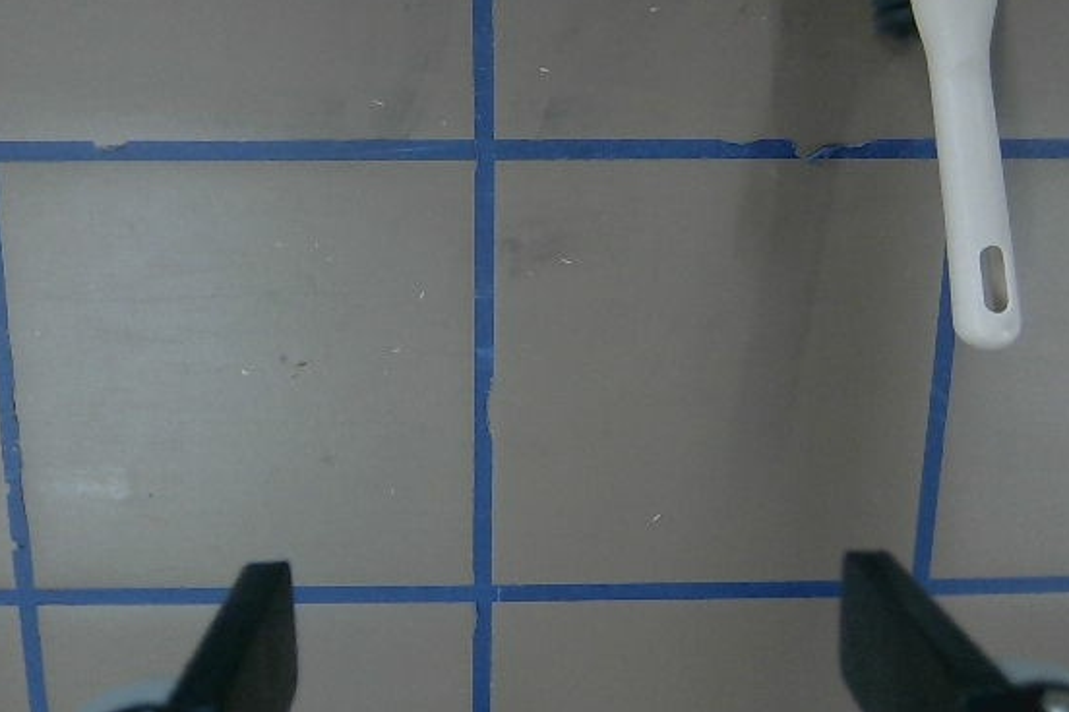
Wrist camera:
| the handle @ (978, 246) depth (from camera) | 370 mm |
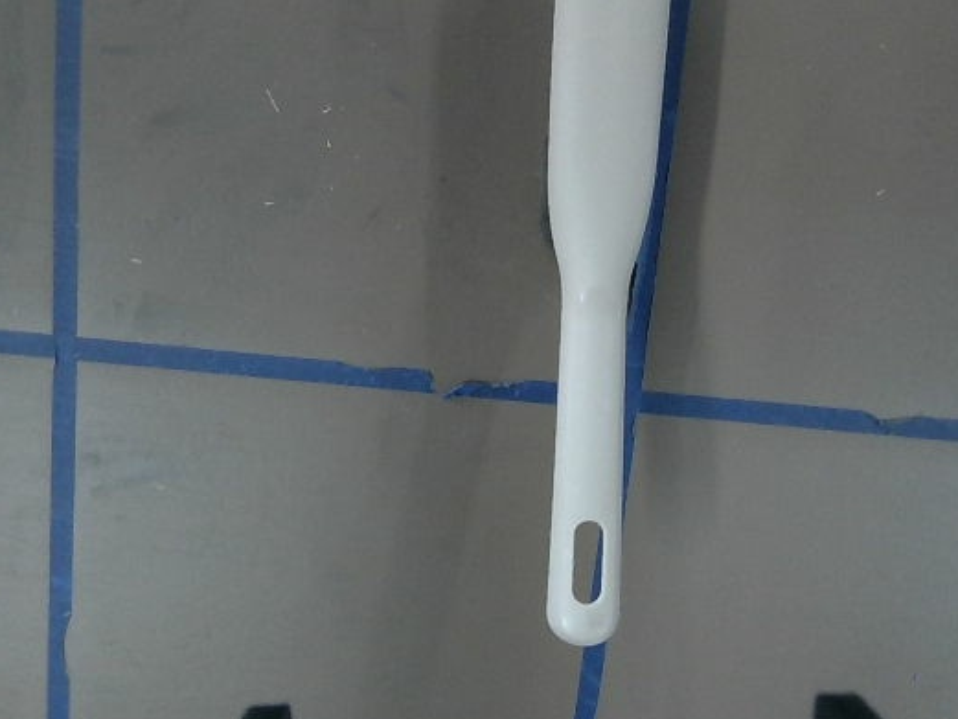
| the handle @ (587, 449) depth (from camera) | 291 mm |
